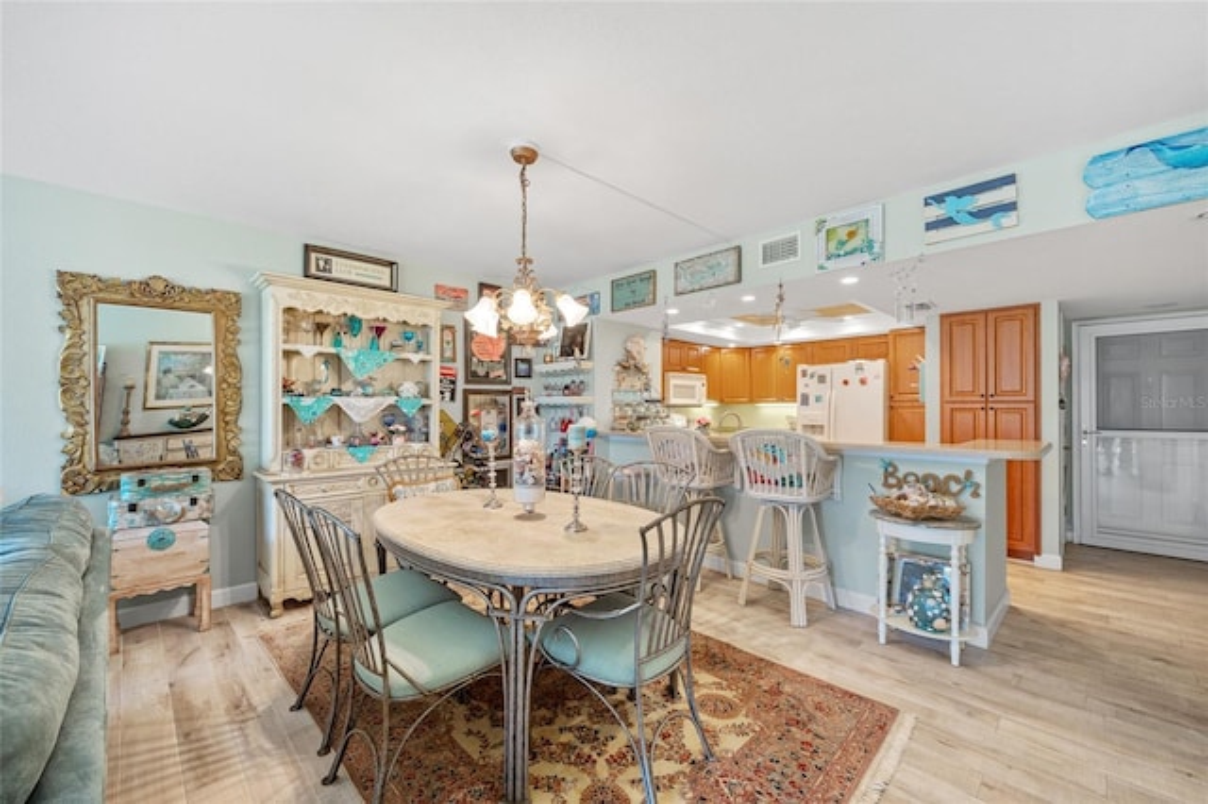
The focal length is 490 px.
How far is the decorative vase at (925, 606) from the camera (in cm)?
252.7
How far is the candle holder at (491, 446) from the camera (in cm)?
244.3
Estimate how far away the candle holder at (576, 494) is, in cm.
197.9
